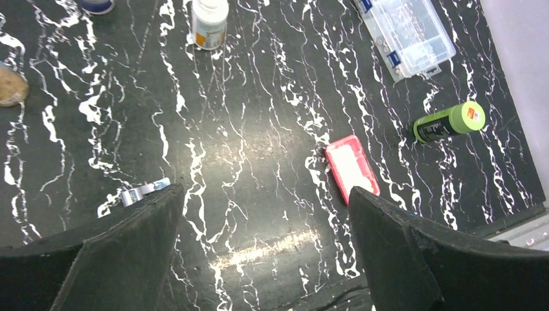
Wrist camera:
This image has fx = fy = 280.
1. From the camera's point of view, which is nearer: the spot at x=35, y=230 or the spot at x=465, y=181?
The spot at x=35, y=230, by the look of it.
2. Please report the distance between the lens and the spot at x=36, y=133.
I'd say 38.0 cm.
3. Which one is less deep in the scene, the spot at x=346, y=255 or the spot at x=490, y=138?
The closer one is the spot at x=346, y=255.
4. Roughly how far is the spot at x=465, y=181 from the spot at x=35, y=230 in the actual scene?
Looks like 73.6 cm.
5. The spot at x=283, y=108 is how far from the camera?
Close to 48.1 cm.
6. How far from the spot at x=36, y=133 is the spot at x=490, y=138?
Just about 82.8 cm.
